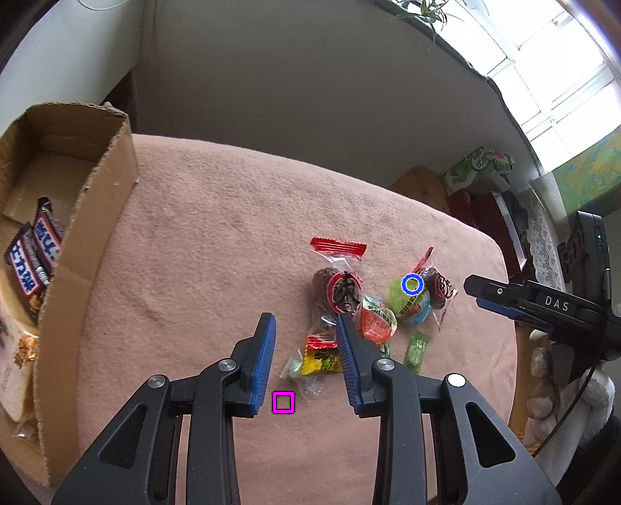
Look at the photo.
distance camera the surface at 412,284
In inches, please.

Somewhere near 8.2in.

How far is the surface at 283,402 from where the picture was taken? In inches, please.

Roughly 5.9in.

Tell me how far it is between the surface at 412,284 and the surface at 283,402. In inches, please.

About 6.0in.

